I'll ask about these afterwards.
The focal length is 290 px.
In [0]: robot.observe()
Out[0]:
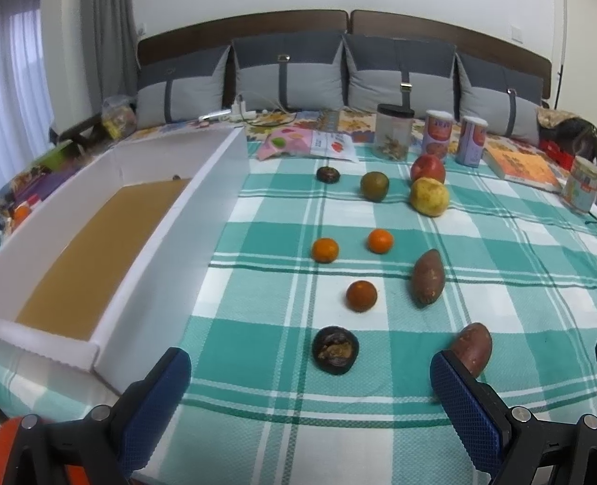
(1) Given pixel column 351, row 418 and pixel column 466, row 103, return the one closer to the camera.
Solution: Pixel column 351, row 418
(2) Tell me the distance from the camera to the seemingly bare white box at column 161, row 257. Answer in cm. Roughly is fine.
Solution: Around 23 cm
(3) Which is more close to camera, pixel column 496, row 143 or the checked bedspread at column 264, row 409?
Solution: The checked bedspread at column 264, row 409
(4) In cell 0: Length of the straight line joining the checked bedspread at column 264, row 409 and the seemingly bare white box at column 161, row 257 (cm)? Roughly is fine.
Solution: Around 15 cm
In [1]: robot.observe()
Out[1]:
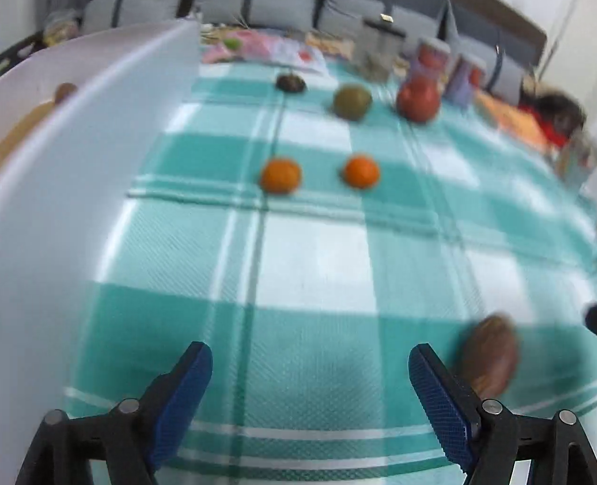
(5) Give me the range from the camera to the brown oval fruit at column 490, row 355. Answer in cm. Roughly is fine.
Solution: Around 13 cm
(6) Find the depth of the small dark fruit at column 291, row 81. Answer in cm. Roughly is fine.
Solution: Around 35 cm
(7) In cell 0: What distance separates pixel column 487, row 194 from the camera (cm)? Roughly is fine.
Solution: Around 49 cm
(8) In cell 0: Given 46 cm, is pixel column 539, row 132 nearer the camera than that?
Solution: Nope
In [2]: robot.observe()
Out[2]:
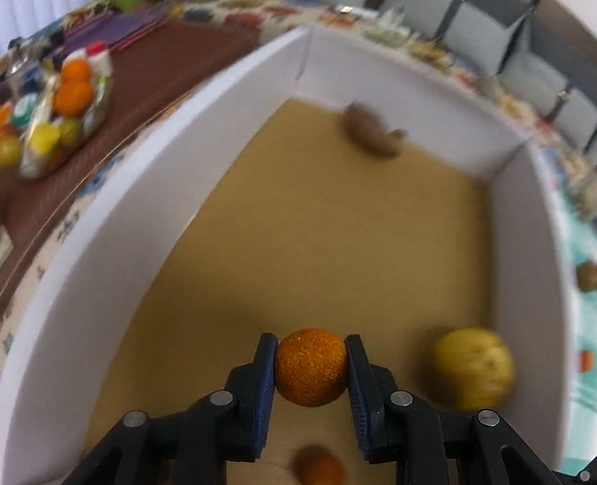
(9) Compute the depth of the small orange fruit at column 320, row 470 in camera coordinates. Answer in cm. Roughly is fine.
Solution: Around 14 cm
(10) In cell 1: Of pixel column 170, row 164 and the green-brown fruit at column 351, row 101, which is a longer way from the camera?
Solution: The green-brown fruit at column 351, row 101
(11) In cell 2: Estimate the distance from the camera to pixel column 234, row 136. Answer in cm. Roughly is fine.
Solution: Around 24 cm
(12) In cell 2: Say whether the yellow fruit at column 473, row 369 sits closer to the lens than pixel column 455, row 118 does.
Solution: Yep
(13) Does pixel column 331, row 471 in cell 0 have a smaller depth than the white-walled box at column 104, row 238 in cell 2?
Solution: Nope
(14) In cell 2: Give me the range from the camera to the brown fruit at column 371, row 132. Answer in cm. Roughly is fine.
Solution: Around 29 cm
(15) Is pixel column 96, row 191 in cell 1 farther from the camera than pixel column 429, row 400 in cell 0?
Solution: Nope
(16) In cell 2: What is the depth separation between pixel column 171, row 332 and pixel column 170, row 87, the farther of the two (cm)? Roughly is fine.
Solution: Around 28 cm
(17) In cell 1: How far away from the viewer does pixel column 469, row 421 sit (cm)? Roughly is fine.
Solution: Around 6 cm
